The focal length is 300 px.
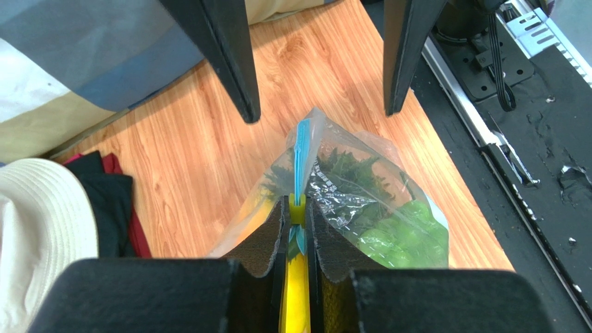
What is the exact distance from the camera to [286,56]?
1.387 ft

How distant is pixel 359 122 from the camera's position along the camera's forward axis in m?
0.376

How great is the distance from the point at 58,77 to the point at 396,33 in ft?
1.348

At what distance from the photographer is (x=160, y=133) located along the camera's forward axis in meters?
0.451

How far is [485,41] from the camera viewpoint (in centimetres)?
34.7

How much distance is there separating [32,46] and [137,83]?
0.108 meters

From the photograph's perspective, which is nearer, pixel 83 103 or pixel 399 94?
pixel 399 94

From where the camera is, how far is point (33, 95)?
1.202 ft

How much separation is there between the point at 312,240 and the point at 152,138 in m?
0.422

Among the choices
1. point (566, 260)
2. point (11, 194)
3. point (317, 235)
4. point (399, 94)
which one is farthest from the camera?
point (11, 194)

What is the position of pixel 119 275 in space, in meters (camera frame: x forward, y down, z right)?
(0.032, 0.012, -0.020)

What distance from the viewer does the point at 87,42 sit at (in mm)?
334

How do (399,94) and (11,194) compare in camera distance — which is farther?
(11,194)

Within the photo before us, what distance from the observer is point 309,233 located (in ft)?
0.363

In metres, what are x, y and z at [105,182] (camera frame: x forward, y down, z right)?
(0.421, 0.019, -0.276)

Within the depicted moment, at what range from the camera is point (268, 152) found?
39.9 cm

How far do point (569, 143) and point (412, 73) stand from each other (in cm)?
29.8

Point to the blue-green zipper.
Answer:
(301, 149)
